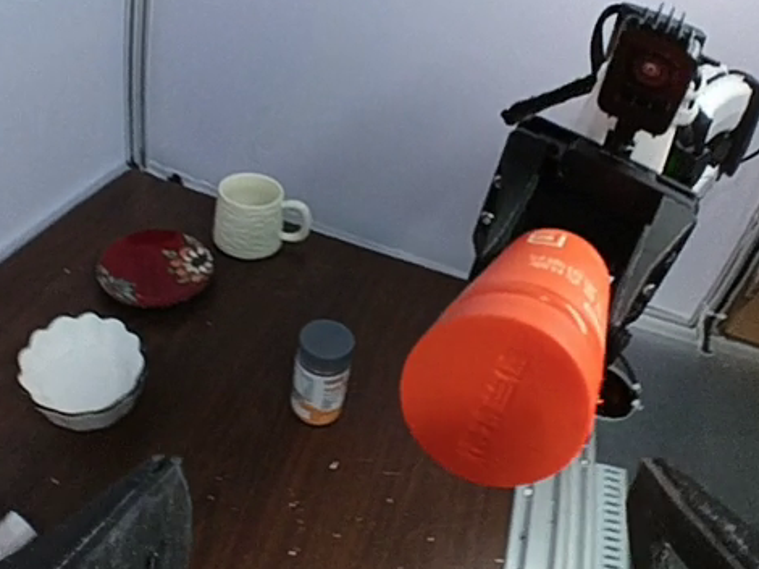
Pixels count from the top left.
**One statement says the cream mug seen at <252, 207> is right of the image centre; another says it is left. Which should be accepted, the second or the first?**
the second

**Would the horizontal pixel coordinate of the centre be smaller than that of the white bowl seen at <84, 367>?**
no

